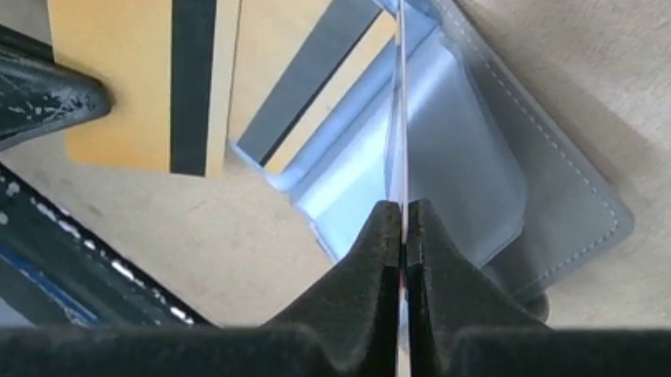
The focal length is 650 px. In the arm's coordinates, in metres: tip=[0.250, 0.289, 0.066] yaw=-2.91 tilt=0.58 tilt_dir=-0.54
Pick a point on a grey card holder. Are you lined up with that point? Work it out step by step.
Grey card holder: at (575, 217)
Where the gripper would land: (476, 126)
Gap right in the image ≈ 0.029 m
Gap up in the image ≈ -0.028 m
Image right, in the arm's axes = (cos(yaw), sin(yaw)) = (cos(-2.91), sin(-2.91)) = (-0.973, -0.230)
Image up, in the arm's axes = (-sin(yaw), cos(yaw)) = (0.230, -0.973)
Move = gap right × image right + gap up × image up = 0.029 × (-0.973, -0.230) + (-0.028) × (0.230, -0.973) = (-0.035, 0.021) m
New position = tip + move = (0.250, 0.289) + (-0.035, 0.021) = (0.215, 0.310) m
Distance to move = √((-0.035)² + 0.021²) = 0.041 m
Lined up (within 0.02 m)? 0.041 ≥ 0.02, so no
